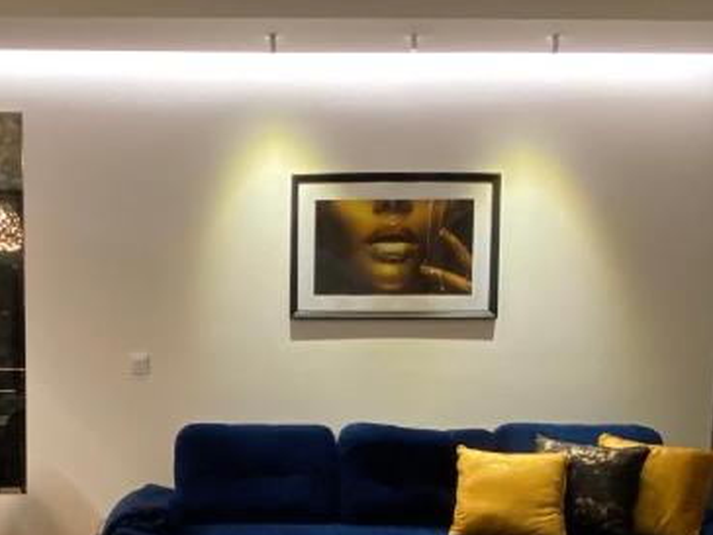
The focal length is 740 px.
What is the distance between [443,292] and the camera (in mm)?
3936

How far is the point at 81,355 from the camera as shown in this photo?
11.7 ft

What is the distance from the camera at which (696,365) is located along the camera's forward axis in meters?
4.15

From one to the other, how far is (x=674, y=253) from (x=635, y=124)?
0.68 m

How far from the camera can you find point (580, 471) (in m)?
3.34

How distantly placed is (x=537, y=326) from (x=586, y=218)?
1.95 feet

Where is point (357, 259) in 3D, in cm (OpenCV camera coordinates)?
(-4, -1, 387)

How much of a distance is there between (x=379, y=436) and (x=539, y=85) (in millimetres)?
1960

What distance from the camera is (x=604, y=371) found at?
4063 mm

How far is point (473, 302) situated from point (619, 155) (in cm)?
104

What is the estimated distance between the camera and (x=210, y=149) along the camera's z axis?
381cm

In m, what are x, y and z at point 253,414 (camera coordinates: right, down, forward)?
(-0.55, 0.77, 3.72)

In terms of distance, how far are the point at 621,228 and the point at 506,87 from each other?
0.92 metres

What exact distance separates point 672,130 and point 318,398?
2.22m

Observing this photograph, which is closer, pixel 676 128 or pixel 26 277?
pixel 26 277

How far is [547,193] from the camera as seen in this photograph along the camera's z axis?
13.5 ft

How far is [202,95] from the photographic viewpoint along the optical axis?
151 inches

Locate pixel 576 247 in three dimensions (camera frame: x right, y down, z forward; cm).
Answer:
(105, -5, 410)

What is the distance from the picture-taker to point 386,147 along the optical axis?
13.1ft

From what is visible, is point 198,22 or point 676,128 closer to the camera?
point 198,22
